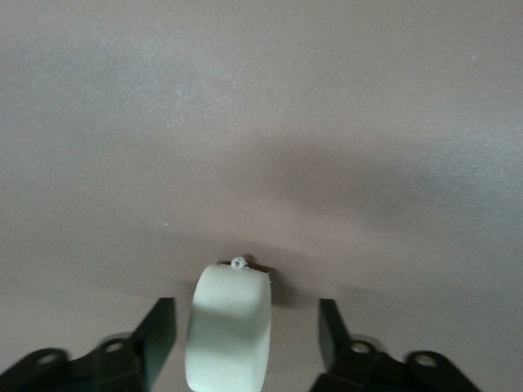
What's the z-distance of pixel [136, 127] from the camera?
(A) 6.3 inches (B) 12.4 inches (C) 24.4 inches
Answer:
A
Estimate the distance from the camera to the bun at pixel [229, 329].
(A) 5.3 inches (B) 2.1 inches (C) 3.3 inches
Answer:
A
Say how far pixel [429, 202] is from pixel [136, 127].
(A) 32.9 inches (B) 5.7 inches (C) 10.2 inches (D) 18.3 inches
Answer:
B
What's the range from the camera to pixel [375, 222]?
(A) 12.2 inches (B) 3.2 inches (C) 6.2 inches (D) 23.9 inches
Answer:
C
Tell me how far into the scene pixel [257, 30] sits, measured from the camera.
(A) 2.8 inches (B) 11.9 inches (C) 5.8 inches
Answer:
C
